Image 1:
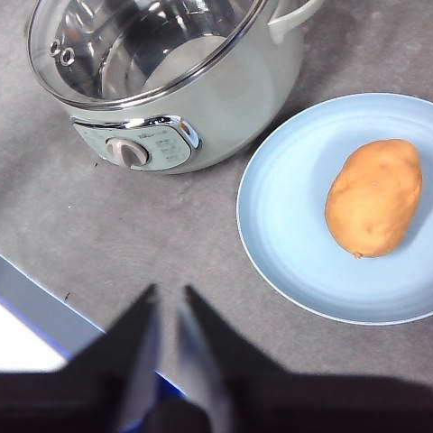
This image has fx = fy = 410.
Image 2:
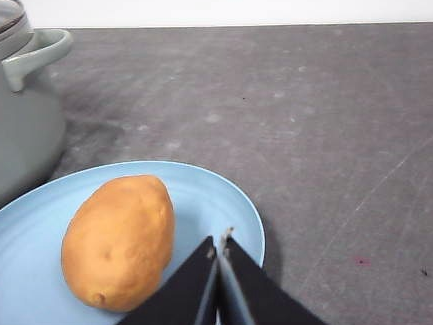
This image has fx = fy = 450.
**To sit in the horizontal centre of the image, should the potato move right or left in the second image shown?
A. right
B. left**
A.

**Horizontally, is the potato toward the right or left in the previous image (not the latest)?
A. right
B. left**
A.

